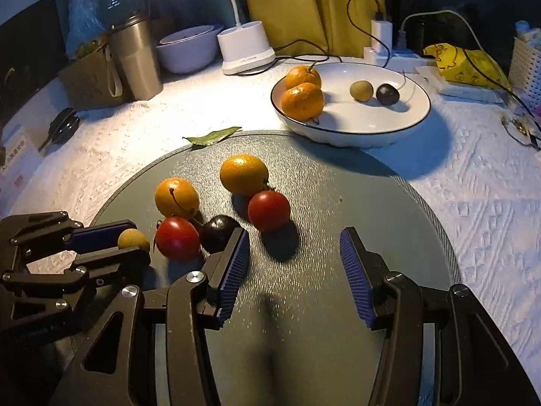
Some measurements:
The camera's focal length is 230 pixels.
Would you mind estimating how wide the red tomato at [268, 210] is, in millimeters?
27 mm
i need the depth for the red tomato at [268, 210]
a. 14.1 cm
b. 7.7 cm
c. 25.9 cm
a. 14.1 cm
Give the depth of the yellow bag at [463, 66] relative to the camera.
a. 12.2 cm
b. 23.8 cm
b. 23.8 cm
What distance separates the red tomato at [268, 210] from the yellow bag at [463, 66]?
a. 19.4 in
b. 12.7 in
b. 12.7 in
